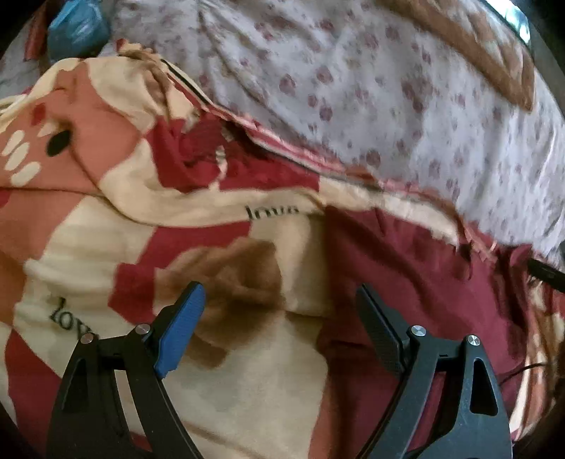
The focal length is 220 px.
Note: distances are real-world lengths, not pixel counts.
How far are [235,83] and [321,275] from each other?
28.3 cm

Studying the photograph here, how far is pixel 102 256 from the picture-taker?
133 millimetres

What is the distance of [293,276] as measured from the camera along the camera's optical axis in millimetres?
171

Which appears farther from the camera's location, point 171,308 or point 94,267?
point 94,267

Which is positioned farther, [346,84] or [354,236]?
[346,84]

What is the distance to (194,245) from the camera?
183mm

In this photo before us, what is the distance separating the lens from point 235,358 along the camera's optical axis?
0.398ft

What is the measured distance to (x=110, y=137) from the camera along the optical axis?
0.146 meters

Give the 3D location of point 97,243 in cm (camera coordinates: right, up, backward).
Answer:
(-15.2, -1.0, -13.5)

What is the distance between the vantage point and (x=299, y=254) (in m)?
0.190

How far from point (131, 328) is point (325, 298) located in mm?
155

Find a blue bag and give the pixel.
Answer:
(77, 25)

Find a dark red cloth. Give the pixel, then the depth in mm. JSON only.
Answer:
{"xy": [405, 275], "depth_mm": 167}

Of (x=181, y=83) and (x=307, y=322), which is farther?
(x=181, y=83)

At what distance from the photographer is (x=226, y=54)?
24.1 centimetres

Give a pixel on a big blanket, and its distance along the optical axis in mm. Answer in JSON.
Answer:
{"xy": [105, 219], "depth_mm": 148}

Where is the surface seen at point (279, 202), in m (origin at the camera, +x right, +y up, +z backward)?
(0.000, 0.032, -0.234)

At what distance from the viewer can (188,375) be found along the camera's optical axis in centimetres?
11.0

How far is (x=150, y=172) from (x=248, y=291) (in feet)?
0.489

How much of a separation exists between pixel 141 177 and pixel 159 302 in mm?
118
